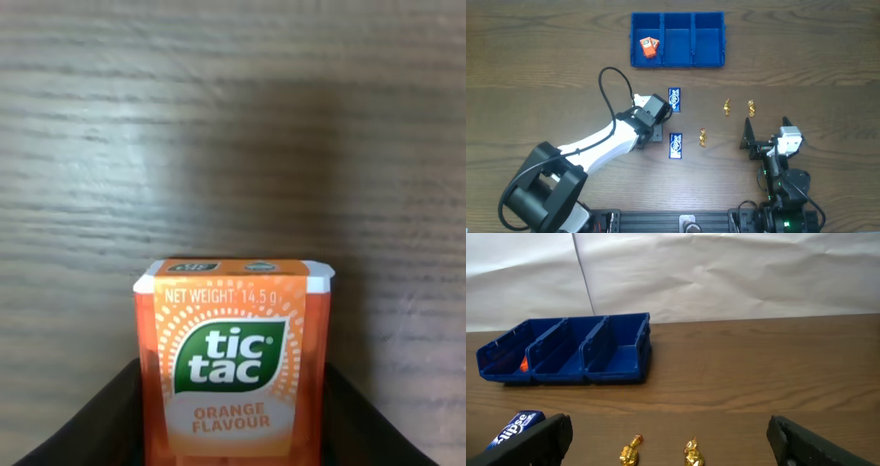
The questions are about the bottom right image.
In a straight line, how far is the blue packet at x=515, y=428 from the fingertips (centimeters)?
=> Roughly 28.8 centimeters.
